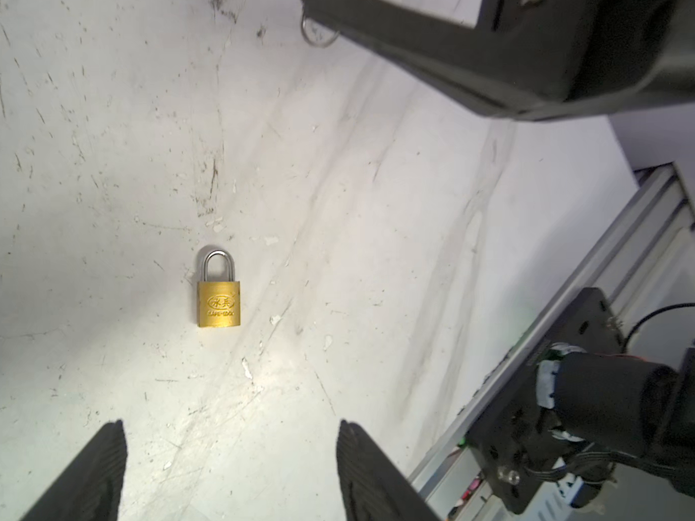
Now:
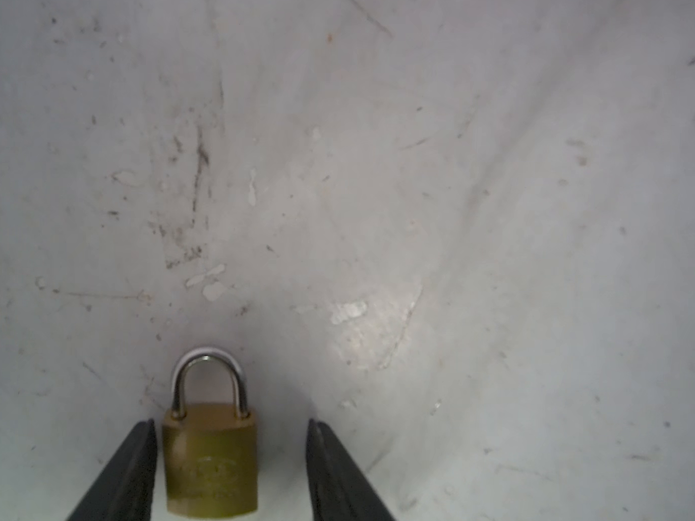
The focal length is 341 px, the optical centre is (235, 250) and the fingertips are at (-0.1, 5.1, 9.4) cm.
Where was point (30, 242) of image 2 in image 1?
[134, 199]
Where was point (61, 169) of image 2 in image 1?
[153, 168]
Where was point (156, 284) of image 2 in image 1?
[192, 223]
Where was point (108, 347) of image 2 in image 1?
[167, 252]
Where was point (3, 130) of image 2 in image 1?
[127, 148]
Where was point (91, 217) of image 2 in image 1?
[165, 190]
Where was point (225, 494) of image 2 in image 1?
[227, 313]
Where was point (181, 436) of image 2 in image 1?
[208, 287]
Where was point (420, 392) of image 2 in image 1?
[300, 277]
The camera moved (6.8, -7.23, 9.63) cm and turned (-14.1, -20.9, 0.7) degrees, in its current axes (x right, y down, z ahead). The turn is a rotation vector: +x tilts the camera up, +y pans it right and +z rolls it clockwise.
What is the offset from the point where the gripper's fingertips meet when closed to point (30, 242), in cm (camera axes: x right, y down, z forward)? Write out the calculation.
Match in image 1: (134, 199)
Lens distortion: small
With the camera's turn undone = (134, 199) rotated by (14.1, 20.9, -0.7) degrees = (258, 112)
Parallax in x = 258 − 30 = 228 px
Pixels from centre = 258 − 235 = 23 px
Depth = (focal length × move right − pixels from centre × move ahead) / parallax = (341 × 6.8 − 23 × 9.63) / 228 = (2318.8 − 221.49) / 228 = 2097.31 / 228 = 9.2 cm
Right of the camera = (x − centre x) × depth / focal length = (30 − 235) × 9.2 / 341 = -5.5 cm
Down from the camera = (y − centre y) × depth / focal length = (242 − 250) × 9.2 / 341 = -0.2 cm
From the fingertips = (right, down, depth) − fingertips = (-5.5, -0.2, 9.2) − (-0.1, 5.1, 9.4) = (-5.4, -5.3, -0.2) cm
Would closing now pinch that exact spot? no
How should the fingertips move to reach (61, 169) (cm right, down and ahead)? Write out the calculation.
Match in image 1: (153, 168)
Lens distortion: small
With the camera's turn undone = (153, 168) rotated by (14.1, 20.9, -0.7) degrees = (276, 74)
Parallax in x = 276 − 61 = 215 px
Pixels from centre = 276 − 235 = 41 px
Depth = (focal length × move right − pixels from centre × move ahead) / parallax = (341 × 6.8 − 41 × 9.63) / 215 = (2318.8 − 394.83) / 215 = 1923.97 / 215 = 8.9 cm
Right of the camera = (x − centre x) × depth / focal length = (61 − 235) × 8.9 / 341 = -4.5 cm
Down from the camera = (y − centre y) × depth / focal length = (169 − 250) × 8.9 / 341 = -2.1 cm
From the fingertips = (right, down, depth) − fingertips = (-4.5, -2.1, 8.9) − (-0.1, 5.1, 9.4) = (-4.4, -7.2, -0.5) cm
Would closing now pinch that exact spot? no
